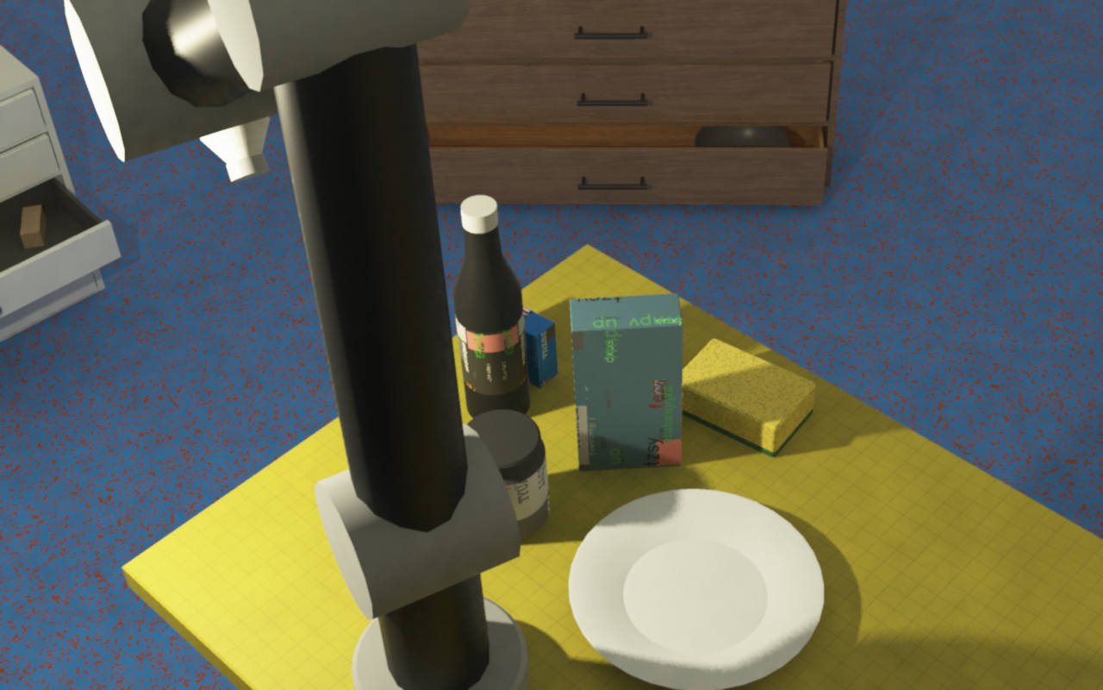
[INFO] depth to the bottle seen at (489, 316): 135 centimeters
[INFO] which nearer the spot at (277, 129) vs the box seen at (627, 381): the box seen at (627, 381)
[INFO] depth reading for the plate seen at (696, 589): 129 centimeters
